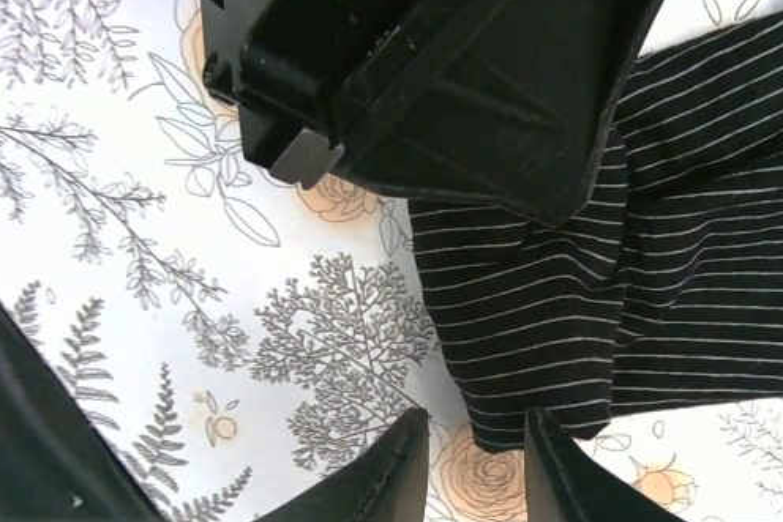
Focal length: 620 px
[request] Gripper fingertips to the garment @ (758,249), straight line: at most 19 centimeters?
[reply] Yes.
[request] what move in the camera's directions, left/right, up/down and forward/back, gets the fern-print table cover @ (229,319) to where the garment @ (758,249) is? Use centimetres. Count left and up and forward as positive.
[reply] (-15.3, 1.7, -3.0)
